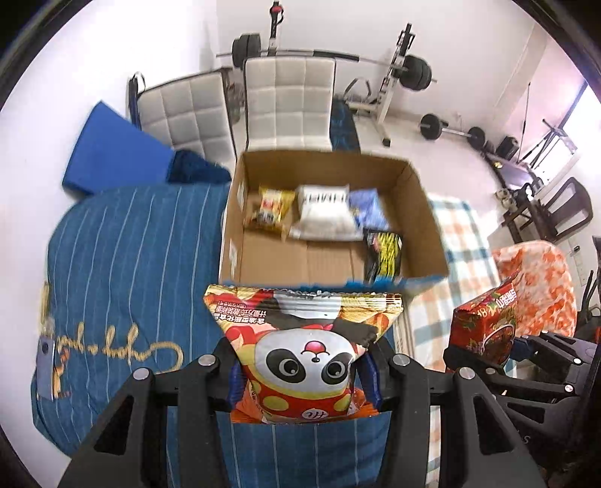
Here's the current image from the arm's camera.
Q: the camera and the panda snack bag less than 4 centimeters apart? Write 1 for yes and 0 for no.
A: 0
Q: How far would I have to move to get from the spot at (388, 220) to the black-and-yellow bag at pixel (383, 252) in a straight line?
A: 9.0 centimeters
Q: Tell me whether the spot at (308, 386) is closer to the camera than the open cardboard box at pixel (425, 210). Write 1 for yes and 0 for no.
A: 1
